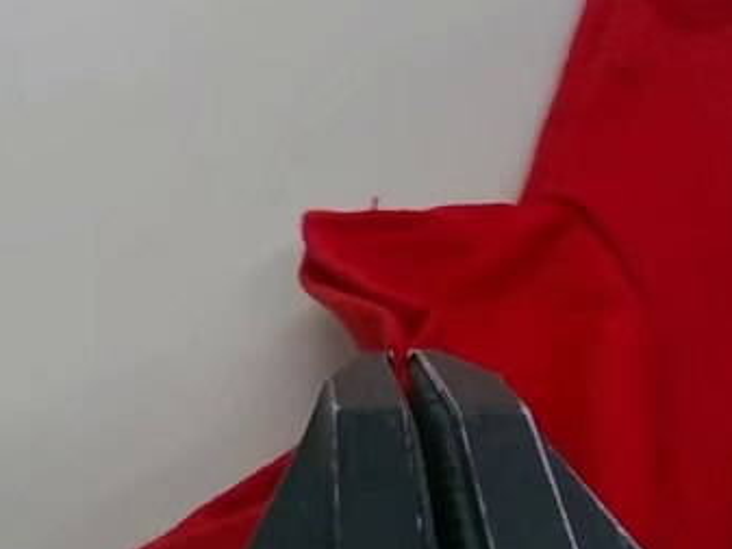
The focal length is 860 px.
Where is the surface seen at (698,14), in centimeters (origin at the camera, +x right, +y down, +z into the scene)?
(7.0, -5.5, 18.7)

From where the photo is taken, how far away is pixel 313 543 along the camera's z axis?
0.062 metres

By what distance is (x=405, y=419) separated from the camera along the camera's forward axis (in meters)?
0.072

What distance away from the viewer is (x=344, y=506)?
6.3 cm

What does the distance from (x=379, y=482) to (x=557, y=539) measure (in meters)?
0.014

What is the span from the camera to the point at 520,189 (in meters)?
0.159

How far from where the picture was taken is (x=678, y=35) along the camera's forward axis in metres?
0.183

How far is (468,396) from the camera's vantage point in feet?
0.252

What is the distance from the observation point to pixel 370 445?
68 millimetres

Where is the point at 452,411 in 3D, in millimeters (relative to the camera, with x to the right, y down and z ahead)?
(7, 12, 74)

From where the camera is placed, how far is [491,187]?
166 mm

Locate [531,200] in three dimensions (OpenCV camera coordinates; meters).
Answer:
(0.029, -0.013, 0.155)

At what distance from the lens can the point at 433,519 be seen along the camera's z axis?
69 mm
